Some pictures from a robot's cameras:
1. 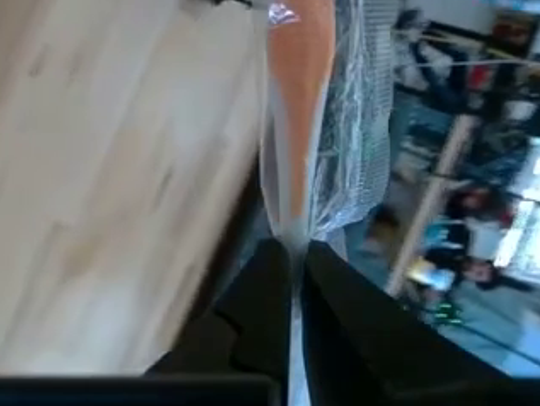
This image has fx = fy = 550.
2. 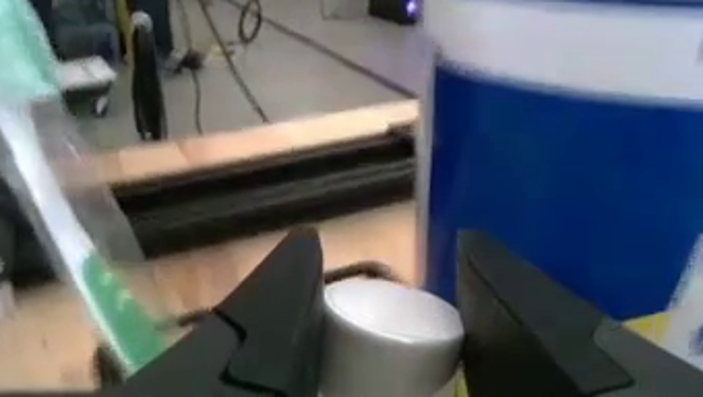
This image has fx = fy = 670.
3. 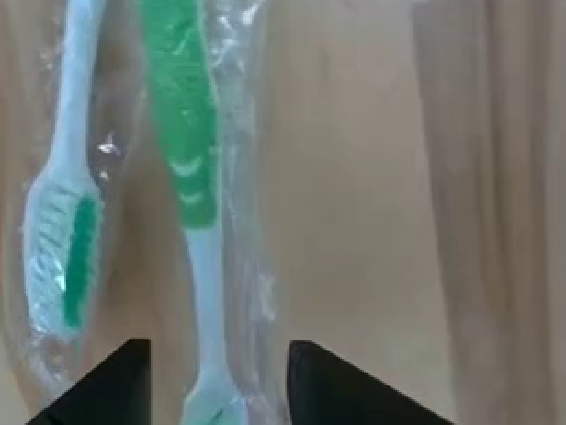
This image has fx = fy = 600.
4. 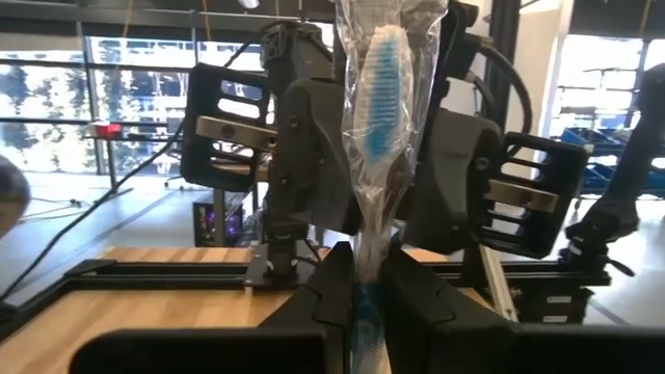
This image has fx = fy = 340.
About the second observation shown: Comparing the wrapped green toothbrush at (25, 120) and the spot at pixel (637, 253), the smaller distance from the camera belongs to the wrapped green toothbrush at (25, 120).
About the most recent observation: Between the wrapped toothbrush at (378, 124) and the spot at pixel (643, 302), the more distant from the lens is the spot at pixel (643, 302).
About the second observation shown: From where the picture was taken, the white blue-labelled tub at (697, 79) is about 11.8 cm away.
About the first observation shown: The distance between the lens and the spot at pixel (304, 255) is 9.9 cm.
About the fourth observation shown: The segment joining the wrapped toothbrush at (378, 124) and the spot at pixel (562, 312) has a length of 75.7 cm.
